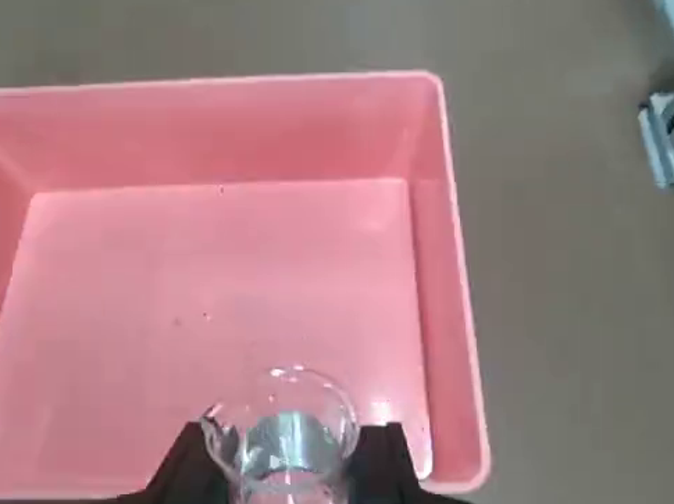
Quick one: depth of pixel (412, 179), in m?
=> Approximately 0.410 metres
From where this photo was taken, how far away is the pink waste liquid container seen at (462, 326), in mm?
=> Approximately 268 millimetres
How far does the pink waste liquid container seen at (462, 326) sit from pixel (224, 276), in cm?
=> Approximately 18.8 centimetres
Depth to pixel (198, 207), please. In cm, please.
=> Approximately 41.5 centimetres
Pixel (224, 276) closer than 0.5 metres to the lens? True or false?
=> True
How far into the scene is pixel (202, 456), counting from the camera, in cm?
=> Approximately 12.4 centimetres
